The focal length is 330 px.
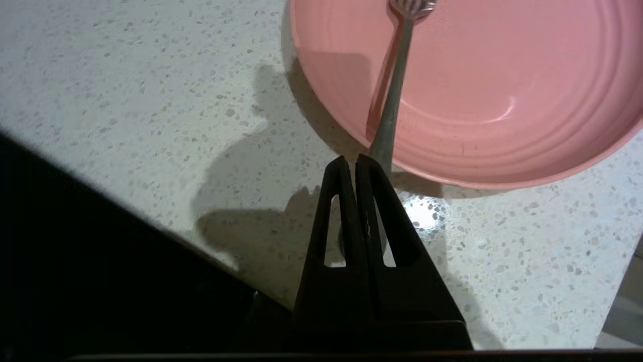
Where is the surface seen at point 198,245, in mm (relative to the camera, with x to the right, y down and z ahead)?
(-68, 34, 184)

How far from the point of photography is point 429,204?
179 mm

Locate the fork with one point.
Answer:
(394, 101)

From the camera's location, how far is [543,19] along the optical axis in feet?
0.59

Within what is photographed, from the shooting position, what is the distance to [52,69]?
0.21m

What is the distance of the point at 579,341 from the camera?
0.16 m

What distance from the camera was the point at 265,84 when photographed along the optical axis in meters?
0.20

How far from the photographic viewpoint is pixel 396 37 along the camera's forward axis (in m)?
0.19

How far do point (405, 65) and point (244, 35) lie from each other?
101mm

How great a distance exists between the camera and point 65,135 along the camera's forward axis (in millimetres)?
202

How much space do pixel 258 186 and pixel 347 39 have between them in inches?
3.90

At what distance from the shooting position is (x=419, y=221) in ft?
0.59

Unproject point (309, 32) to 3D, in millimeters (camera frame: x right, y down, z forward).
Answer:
(-5, -84, 178)

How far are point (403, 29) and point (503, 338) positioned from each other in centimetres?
17.6

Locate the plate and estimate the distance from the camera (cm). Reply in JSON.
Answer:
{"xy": [502, 101], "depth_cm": 17.9}

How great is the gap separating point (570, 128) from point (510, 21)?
7.0 cm
